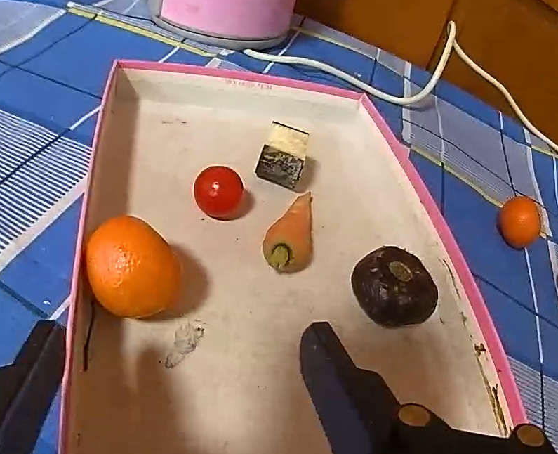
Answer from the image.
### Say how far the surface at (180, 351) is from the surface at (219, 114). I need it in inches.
Straight line: 7.0 in.

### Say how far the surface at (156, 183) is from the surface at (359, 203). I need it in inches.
Straight line: 4.9 in.

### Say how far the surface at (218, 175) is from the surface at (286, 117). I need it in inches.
Straight line: 4.5 in.

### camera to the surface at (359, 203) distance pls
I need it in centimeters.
About 26.9 cm.

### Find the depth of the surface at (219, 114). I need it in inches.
Approximately 11.4 in.

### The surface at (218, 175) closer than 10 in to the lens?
yes

